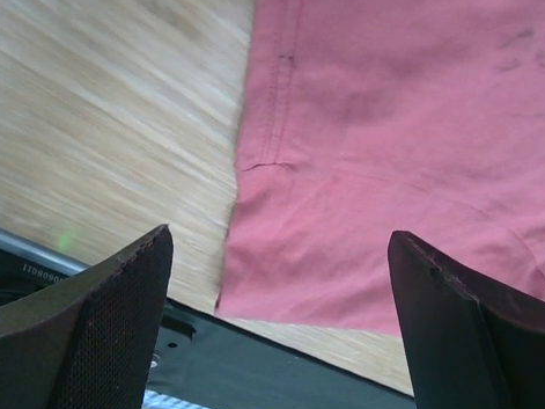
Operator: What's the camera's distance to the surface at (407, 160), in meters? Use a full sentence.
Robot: The surface at (407, 160) has a depth from the camera of 0.225 meters.
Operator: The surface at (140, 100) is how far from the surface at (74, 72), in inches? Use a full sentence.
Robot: The surface at (74, 72) and the surface at (140, 100) sit about 1.1 inches from each other.
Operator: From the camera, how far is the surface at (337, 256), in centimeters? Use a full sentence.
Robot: Seen from the camera, the surface at (337, 256) lies at a depth of 27.4 centimeters.
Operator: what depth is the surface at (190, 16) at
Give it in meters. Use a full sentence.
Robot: The camera sees the surface at (190, 16) at a depth of 0.171 meters.
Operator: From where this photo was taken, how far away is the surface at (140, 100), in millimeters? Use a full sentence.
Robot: From where the picture was taken, the surface at (140, 100) is about 195 millimeters away.
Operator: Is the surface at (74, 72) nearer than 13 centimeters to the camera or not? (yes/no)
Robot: no
